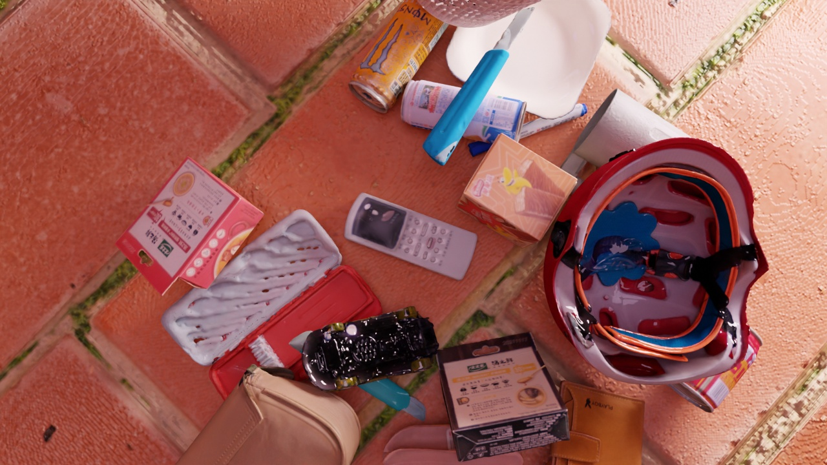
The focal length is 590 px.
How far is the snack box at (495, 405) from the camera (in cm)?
62.3
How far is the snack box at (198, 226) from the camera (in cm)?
64.3
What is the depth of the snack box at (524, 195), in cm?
64.7
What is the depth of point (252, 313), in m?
0.629
